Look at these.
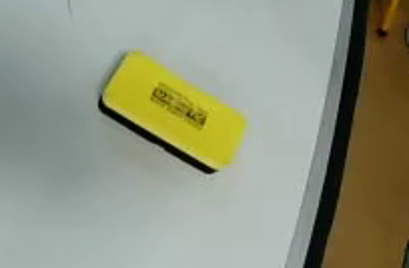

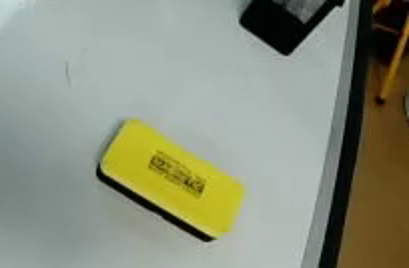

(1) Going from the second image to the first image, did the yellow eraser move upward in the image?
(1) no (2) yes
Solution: 2
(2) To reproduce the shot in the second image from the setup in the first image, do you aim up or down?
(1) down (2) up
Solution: 2
